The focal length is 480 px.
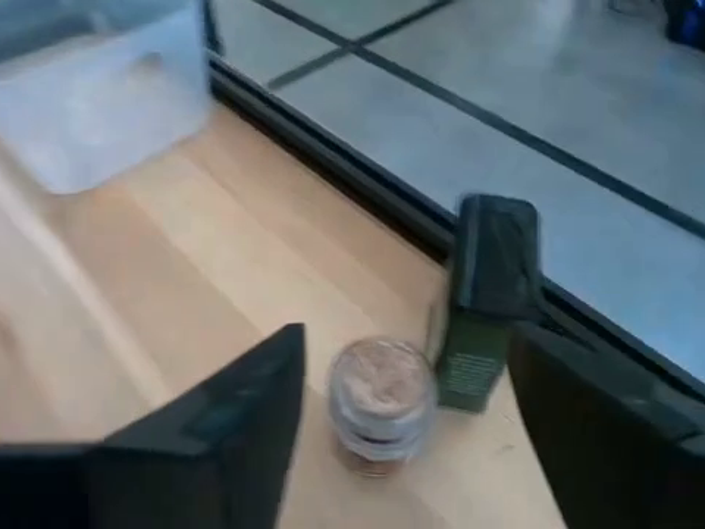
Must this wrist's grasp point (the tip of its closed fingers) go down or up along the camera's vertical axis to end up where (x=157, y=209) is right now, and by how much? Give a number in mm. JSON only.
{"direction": "up", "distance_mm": 52}

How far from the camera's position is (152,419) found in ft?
0.207

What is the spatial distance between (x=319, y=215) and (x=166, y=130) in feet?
0.408

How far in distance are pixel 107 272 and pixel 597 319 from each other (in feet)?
0.852

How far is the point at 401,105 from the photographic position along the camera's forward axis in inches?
72.10

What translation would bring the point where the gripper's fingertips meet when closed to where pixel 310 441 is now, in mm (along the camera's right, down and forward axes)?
(-31, 60, 100)

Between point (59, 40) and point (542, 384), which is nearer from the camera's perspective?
point (542, 384)

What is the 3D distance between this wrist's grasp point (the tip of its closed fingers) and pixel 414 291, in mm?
151

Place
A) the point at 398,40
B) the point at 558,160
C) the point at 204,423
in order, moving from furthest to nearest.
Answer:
1. the point at 398,40
2. the point at 558,160
3. the point at 204,423

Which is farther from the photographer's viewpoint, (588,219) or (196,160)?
(588,219)

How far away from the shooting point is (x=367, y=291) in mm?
258

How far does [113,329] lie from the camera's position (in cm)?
24.3

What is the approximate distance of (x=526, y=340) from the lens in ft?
0.307

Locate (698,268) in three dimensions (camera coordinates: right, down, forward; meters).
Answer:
(1.019, 0.011, 1.365)

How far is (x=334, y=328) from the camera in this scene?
9.61 inches

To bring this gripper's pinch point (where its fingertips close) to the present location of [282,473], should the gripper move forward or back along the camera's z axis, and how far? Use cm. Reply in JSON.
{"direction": "back", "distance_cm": 2.0}

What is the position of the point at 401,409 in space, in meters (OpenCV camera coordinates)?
(0.017, 0.050, 0.163)

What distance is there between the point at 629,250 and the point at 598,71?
104.0 cm

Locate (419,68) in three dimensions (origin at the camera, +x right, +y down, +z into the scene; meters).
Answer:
(0.285, -0.833, 2.005)

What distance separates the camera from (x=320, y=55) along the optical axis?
2.055m

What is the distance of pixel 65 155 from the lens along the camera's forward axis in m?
0.280

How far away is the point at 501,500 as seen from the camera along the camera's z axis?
19.5 cm

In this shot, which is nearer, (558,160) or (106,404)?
(106,404)

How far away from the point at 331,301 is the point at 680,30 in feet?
8.866

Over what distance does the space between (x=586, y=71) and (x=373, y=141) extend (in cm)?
107.5

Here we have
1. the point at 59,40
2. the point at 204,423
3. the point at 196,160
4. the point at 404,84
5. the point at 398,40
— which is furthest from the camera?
the point at 398,40

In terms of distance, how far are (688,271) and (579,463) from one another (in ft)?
5.225
